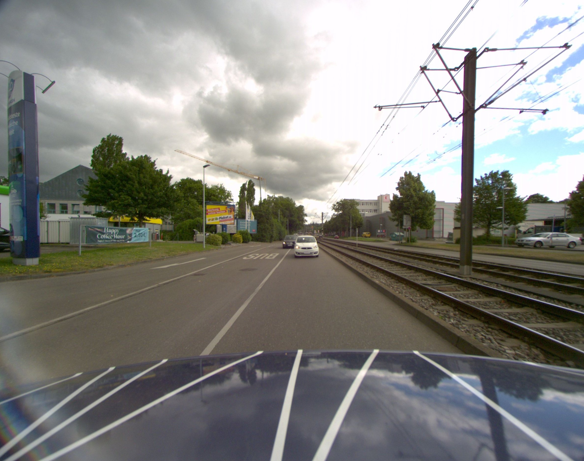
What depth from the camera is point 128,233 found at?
1504cm

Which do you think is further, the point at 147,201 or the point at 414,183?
the point at 414,183

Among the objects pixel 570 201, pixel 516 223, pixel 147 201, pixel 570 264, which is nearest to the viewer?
pixel 570 264

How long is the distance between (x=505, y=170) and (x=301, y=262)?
28446 millimetres

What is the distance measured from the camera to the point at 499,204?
24230 millimetres

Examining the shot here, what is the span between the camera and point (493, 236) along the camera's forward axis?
29.1 meters

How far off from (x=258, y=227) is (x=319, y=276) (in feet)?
121

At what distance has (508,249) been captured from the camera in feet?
63.1

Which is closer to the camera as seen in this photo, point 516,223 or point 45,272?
point 45,272

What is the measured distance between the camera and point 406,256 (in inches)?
633

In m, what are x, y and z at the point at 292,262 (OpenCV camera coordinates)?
(0.07, 1.94, 13.44)

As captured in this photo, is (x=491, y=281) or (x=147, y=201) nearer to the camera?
(x=491, y=281)

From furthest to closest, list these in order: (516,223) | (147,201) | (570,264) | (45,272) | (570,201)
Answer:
(570,201) → (516,223) → (147,201) → (570,264) → (45,272)

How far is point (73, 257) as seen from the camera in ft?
38.3

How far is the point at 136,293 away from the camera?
6.99 metres

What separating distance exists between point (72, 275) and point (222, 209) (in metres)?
22.3

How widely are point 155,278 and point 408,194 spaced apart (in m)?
34.8

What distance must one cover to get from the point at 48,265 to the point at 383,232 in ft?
170

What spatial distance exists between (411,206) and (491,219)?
9.75 m

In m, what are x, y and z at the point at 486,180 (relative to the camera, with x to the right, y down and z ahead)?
(24.35, -6.26, 27.48)

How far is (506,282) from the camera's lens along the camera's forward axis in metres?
6.82

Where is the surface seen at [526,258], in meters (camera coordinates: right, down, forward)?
(16.38, 1.93, 15.01)

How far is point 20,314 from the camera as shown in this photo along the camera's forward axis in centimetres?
513
